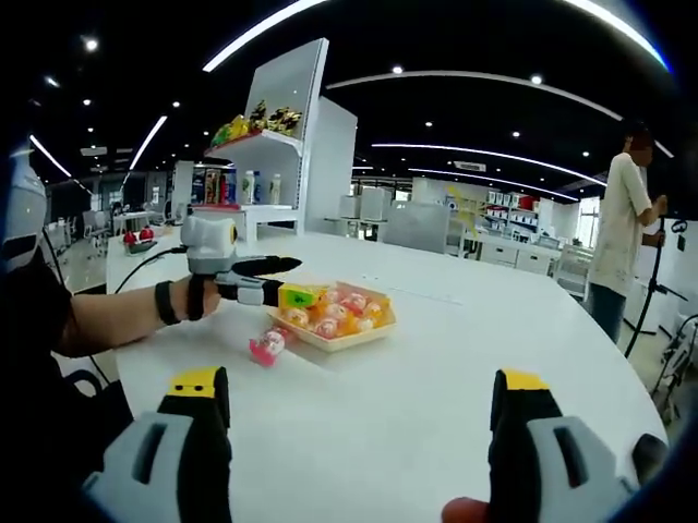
<question>Which of the surface at (211, 403) and the surface at (377, 208) is at the front, depth-wise?</question>
<answer>The surface at (211, 403) is the nearer one.</answer>
<question>depth of the surface at (279, 403)</question>
<answer>The depth is 0.7 feet.</answer>
<question>closest to cam between the surface at (513, 156) and the surface at (255, 192)?</question>
<answer>It looks like the surface at (255, 192) is nearer.</answer>
<question>Estimate depth: the surface at (248, 157).</question>
<answer>The surface at (248, 157) sits about 4.1 feet away.</answer>
<question>What's the distance from my viewpoint to the surface at (275, 229)?</question>
<answer>About 4.7 feet from the camera.</answer>
